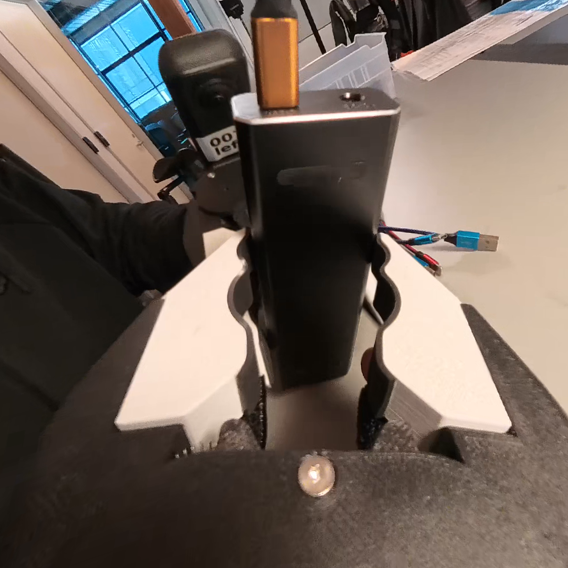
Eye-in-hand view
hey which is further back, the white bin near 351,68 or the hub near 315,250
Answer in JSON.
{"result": "white bin"}
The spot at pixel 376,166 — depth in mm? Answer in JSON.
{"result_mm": 98}
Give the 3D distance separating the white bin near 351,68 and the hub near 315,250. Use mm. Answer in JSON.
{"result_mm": 520}
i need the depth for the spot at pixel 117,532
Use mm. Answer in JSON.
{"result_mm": 50}
